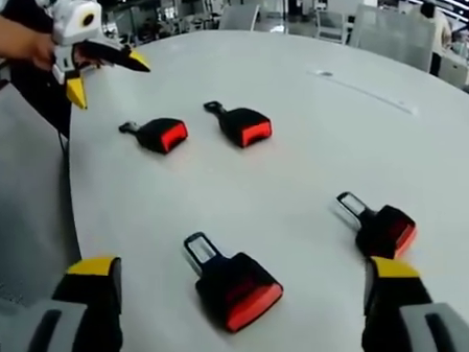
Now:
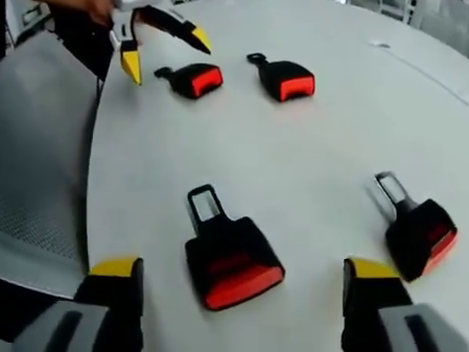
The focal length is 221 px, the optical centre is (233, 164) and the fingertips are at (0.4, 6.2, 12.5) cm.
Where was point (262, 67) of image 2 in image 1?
[221, 116]
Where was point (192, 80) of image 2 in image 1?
[161, 137]
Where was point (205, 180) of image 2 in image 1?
[194, 228]
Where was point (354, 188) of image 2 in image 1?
[320, 211]
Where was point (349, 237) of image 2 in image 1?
[325, 250]
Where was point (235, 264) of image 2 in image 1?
[244, 289]
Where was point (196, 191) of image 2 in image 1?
[191, 239]
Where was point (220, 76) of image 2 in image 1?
[185, 130]
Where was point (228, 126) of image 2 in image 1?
[201, 176]
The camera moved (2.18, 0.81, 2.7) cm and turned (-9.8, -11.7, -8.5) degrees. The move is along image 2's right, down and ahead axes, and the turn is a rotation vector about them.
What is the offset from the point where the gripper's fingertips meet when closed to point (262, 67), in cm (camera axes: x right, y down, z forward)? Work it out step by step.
In image 1: (221, 116)
Lens distortion: too large to triangulate
Estimated depth ≈ 26.3 cm
Right of the camera ≈ 3.8 cm
Down from the camera ≈ -12.5 cm
Offset = (right, down, depth) - fingertips = (3.8, -12.5, 26.3) - (0.4, 6.2, 12.5) = (3.4, -18.7, 13.8) cm
Between the fingers? no
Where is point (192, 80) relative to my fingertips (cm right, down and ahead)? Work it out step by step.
In image 1: (161, 137)
Lens distortion: small
With the camera's turn undone = (161, 137) rotated by (9.8, 11.7, 8.5) degrees = (214, 92)
Shift in x = 214 - 192 = 22 px
Pixels from centre = 214 - 233 = -19 px
Depth = (focal length * move right - pixels from centre * move ahead) / shift = (221 * 2.18 - (-19) * 2.7) / 22 = (481.78 - (-51.3)) / 22 = 533.08 / 22 = 24.2 cm
Right of the camera ≈ -4.7 cm
Down from the camera ≈ -9.8 cm
Offset = (right, down, depth) - fingertips = (-4.7, -9.8, 24.2) - (0.4, 6.2, 12.5) = (-5.1, -16.0, 11.7) cm
Between the fingers? no
